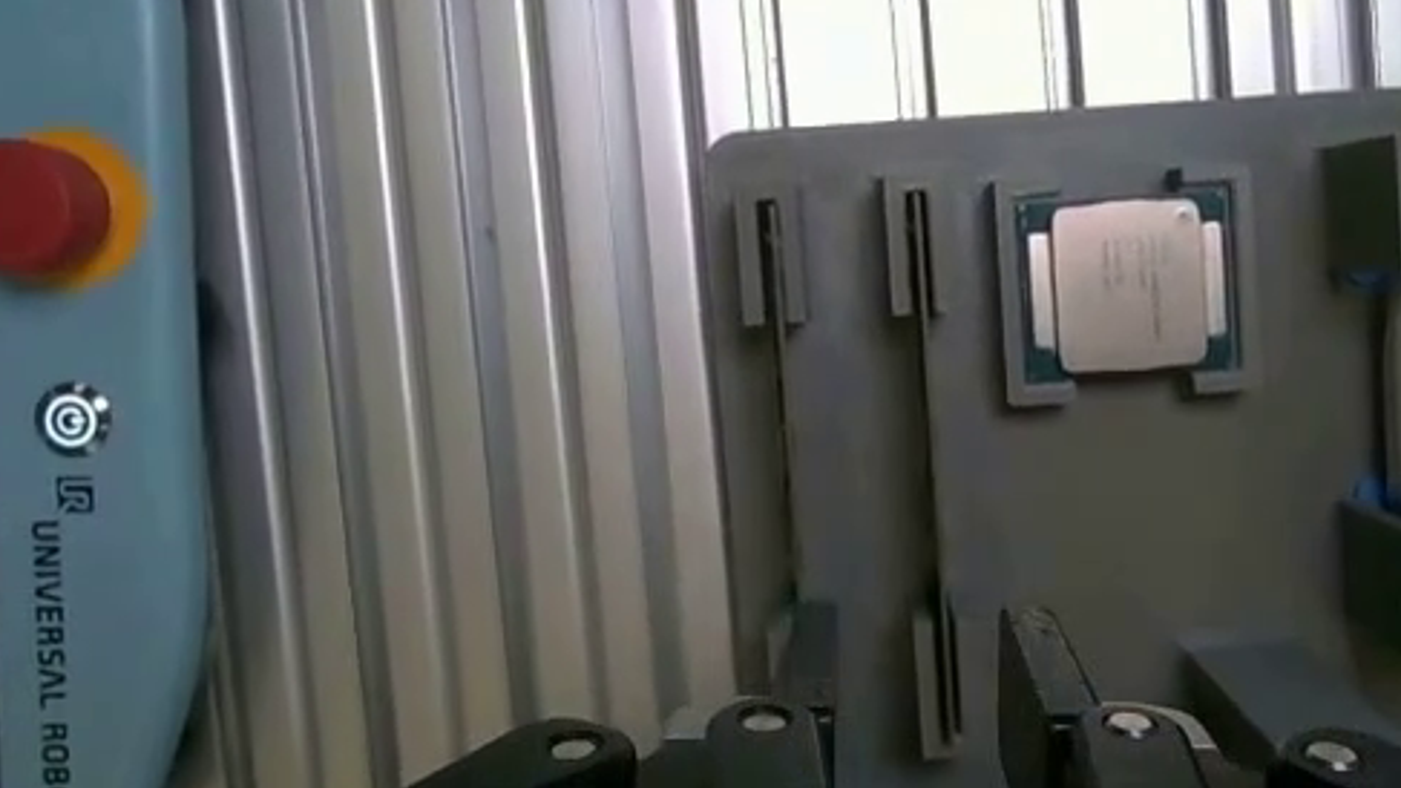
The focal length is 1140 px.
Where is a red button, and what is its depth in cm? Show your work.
Position in the image: (24, 202)
Edges: (27, 139), (27, 277)
Size in the image = 277 − 139 = 138 px
True size ≈ 3.0 cm
Distance from the camera = focal length × true size / size in the image = 1140 × 3.0 / 138 = 24.8 cm
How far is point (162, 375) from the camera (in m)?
0.268
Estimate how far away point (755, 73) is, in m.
0.307
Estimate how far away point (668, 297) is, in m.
0.309
